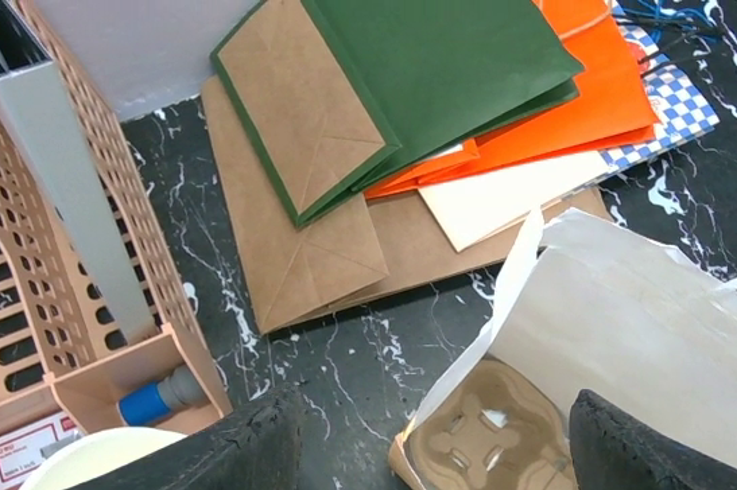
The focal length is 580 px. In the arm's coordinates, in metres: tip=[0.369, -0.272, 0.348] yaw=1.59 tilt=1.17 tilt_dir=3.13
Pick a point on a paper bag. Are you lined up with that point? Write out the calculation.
Paper bag: pixel (619, 323)
Spot straight below the gripper: (404, 470)
Gap right in the picture ~ 0.102 m
Gap up in the picture ~ 0.062 m
Picture right, in the arm's axes = (cos(yaw), sin(yaw)) = (cos(1.59), sin(1.59)) = (-0.019, 1.000)
Picture up, in the arm's axes = (-sin(yaw), cos(yaw)) = (-1.000, -0.019)
Move = gap right * picture right + gap up * picture up = 0.102 * (-0.019, 1.000) + 0.062 * (-1.000, -0.019) = (-0.064, 0.101) m
Goal = tip + move = (0.369, -0.272) + (-0.064, 0.101) = (0.305, -0.171) m
Distance to move = sqrt((-0.064)**2 + 0.101**2) = 0.120 m
Lined up (within 0.02 m)? 0.120 >= 0.02, so no
